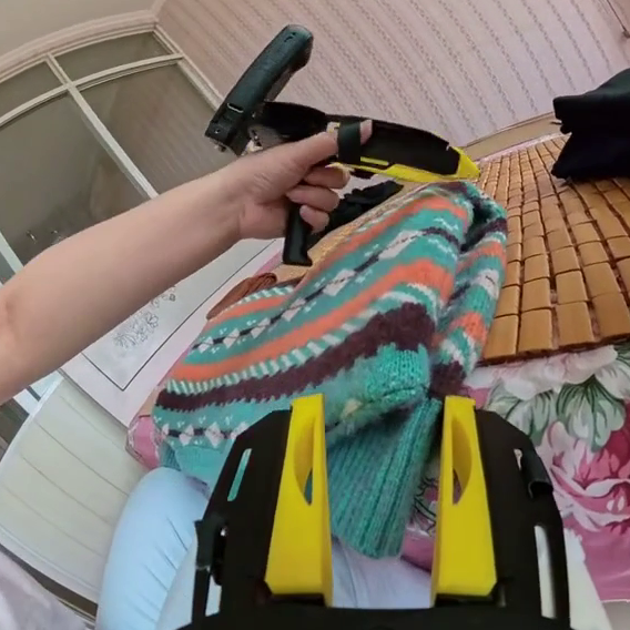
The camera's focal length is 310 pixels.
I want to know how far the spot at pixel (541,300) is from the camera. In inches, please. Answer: roughly 7.0 in
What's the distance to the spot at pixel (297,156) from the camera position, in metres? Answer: roughly 0.234 m
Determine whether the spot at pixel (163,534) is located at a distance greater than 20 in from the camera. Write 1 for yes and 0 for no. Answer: 0
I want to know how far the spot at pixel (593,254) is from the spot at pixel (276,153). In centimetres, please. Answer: roughly 25.5 cm
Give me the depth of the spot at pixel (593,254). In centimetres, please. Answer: roughly 17.9 cm
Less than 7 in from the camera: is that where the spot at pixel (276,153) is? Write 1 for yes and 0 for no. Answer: 0
